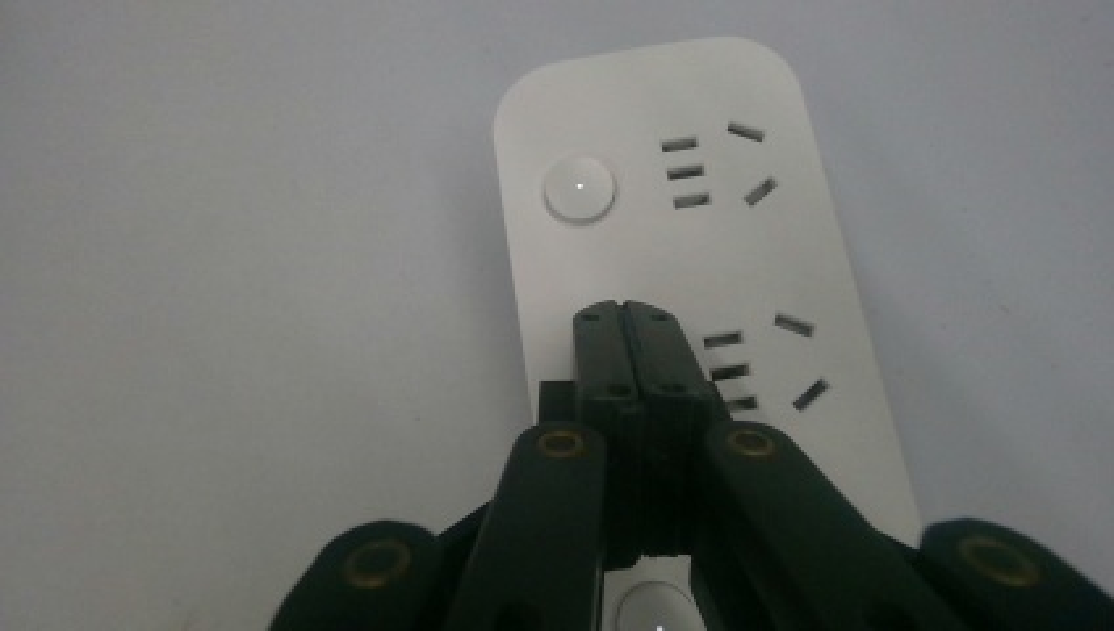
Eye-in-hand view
Question: Measure the width of the round white button at pixel (579, 177) from the image. In inches, please.
Answer: 0.6 inches.

Question: What distance is there between the round white button at pixel (579, 177) and the white power strip at pixel (671, 214)? In inches, please.
Answer: 0.8 inches.

